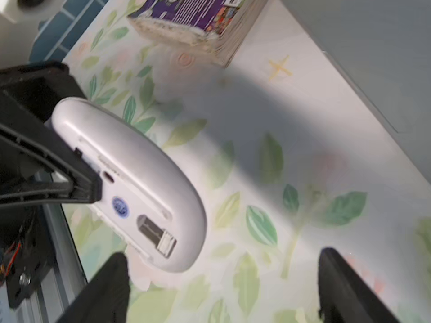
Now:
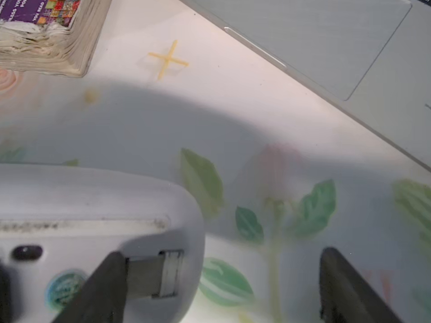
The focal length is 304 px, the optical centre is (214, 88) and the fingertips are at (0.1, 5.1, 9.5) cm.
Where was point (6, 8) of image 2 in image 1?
[195, 18]
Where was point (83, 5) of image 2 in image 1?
[233, 21]
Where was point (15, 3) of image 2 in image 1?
[199, 15]
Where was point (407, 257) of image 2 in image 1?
[406, 280]
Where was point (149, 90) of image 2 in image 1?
[259, 87]
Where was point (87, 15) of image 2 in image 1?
[235, 28]
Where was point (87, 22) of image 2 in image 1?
[234, 33]
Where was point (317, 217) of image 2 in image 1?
[342, 215]
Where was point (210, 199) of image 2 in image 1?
[272, 172]
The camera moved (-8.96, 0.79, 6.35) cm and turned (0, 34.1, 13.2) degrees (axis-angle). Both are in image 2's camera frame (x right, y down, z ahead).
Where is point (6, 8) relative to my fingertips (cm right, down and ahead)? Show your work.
In image 1: (195, 18)
Lens distortion: small
With the camera's turn undone = (195, 18) rotated by (0, -34.1, -13.2) degrees = (-42, 32)
Disparity in x = -42 - 6 = -48 px
Pixels from centre = -42 - 214 = -256 px
Depth = (focal length · move right - pixels from centre · move ahead) / disparity = (304 · (-8.96) - (-256) · 6.35) / (-48) = (-2723.84 - (-1625.6)) / (-48) = -1098.24 / (-48) = 22.9 cm
Right of the camera ≈ -15.6 cm
Down from the camera ≈ -5.6 cm
Offset = (right, down, depth) - fingertips = (-15.6, -5.6, 22.9) - (0.1, 5.1, 9.5) = (-15.7, -10.7, 13.4) cm
Between the fingers? no
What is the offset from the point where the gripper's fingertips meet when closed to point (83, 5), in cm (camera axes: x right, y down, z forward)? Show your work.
In image 1: (233, 21)
Lens distortion: small
With the camera's turn undone = (233, 21) rotated by (0, -34.1, -13.2) degrees = (16, 30)
Disparity in x = 16 - 83 = -67 px
Pixels from centre = 16 - 214 = -198 px
Depth = (focal length · move right - pixels from centre · move ahead) / disparity = (304 · (-8.96) - (-198) · 6.35) / (-67) = (-2723.84 - (-1257.3)) / (-67) = -1466.54 / (-67) = 21.9 cm
Right of the camera ≈ -9.4 cm
Down from the camera ≈ -5.5 cm
Offset = (right, down, depth) - fingertips = (-9.4, -5.5, 21.9) - (0.1, 5.1, 9.5) = (-9.5, -10.6, 12.4) cm
Between the fingers? no
